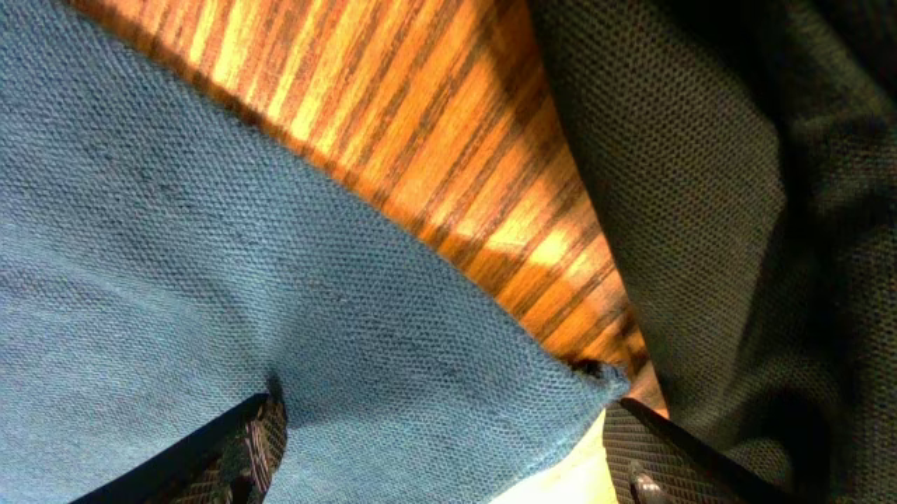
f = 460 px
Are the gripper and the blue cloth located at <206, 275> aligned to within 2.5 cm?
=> No.
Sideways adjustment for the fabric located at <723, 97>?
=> It's 37 mm to the right.
